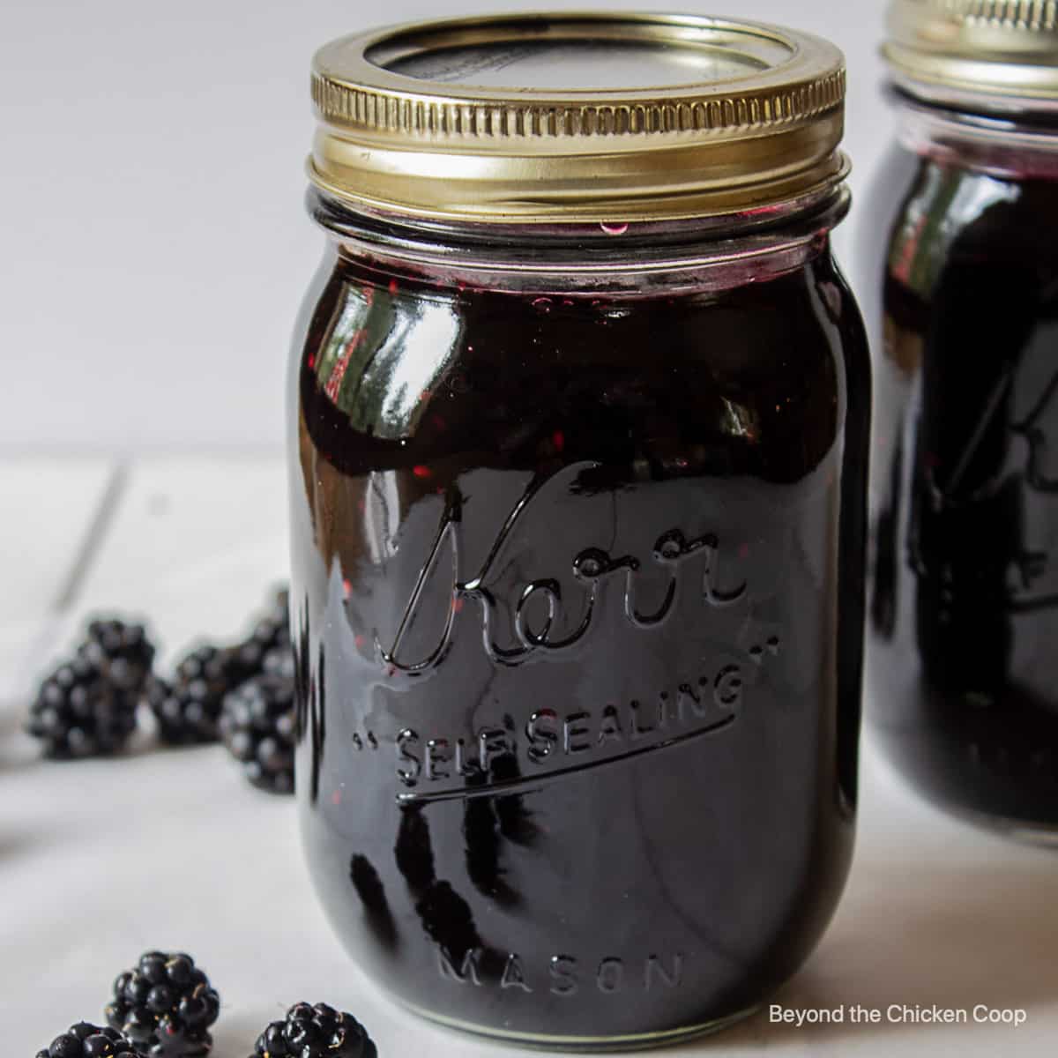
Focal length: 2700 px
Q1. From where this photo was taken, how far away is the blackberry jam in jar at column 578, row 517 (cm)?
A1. About 35.3 centimetres.

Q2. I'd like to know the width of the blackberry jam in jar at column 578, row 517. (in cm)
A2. About 7.6 centimetres.

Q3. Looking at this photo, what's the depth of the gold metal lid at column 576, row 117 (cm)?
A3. About 33.7 centimetres.

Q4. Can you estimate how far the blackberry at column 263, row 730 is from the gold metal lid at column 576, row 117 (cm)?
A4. About 16.3 centimetres.

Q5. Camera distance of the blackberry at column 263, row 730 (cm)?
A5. About 46.6 centimetres.

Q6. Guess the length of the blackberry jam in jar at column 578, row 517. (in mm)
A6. About 139 millimetres.

